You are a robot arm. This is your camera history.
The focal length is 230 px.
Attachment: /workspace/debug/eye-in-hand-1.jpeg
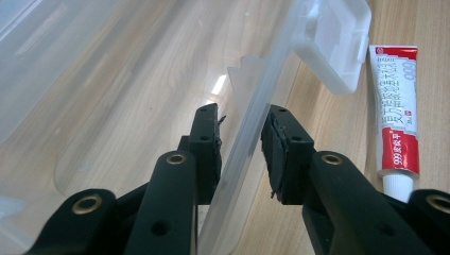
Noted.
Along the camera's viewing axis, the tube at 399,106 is 16 cm out.
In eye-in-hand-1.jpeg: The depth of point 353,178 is 7 cm.
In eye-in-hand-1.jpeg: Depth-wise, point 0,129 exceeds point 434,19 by 3 cm.
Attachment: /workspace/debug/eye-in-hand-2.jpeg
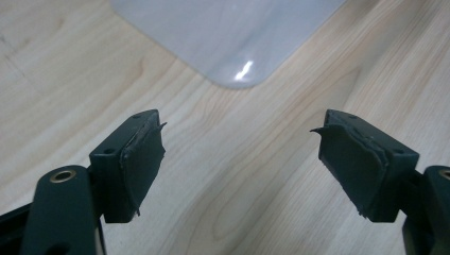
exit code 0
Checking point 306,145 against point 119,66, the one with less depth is point 306,145.
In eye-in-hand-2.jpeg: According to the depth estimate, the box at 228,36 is 19 cm from the camera.
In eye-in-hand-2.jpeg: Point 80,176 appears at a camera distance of 7 cm.
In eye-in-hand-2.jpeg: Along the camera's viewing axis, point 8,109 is 16 cm out.
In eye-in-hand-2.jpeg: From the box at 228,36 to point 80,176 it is 16 cm.
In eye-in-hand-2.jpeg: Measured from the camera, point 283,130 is 15 cm away.
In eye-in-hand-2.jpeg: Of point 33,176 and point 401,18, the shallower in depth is point 33,176.
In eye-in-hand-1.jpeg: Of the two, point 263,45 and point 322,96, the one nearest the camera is point 322,96.
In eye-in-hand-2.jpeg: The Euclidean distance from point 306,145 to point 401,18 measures 15 cm.
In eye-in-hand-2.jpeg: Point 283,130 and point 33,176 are 16 cm apart.
